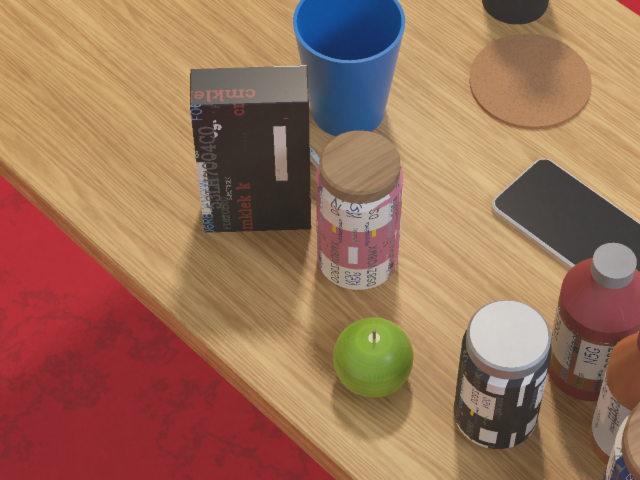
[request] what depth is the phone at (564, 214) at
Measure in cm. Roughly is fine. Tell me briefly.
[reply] About 130 cm.
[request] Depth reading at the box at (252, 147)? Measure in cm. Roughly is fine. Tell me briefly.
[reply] Estimated at 121 cm.
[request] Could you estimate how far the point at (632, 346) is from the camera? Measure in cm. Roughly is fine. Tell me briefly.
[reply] Depth: 109 cm.
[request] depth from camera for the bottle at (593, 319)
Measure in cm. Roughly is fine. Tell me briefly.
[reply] The bottle at (593, 319) sits about 113 cm away.
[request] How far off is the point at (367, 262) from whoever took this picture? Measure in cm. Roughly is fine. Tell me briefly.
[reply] Close to 124 cm.
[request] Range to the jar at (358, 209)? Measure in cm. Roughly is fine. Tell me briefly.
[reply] I'd estimate 118 cm.
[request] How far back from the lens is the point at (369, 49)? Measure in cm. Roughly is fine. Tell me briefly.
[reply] I'd say 136 cm.
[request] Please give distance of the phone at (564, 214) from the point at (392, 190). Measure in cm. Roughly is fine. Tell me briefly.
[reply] It's about 19 cm.
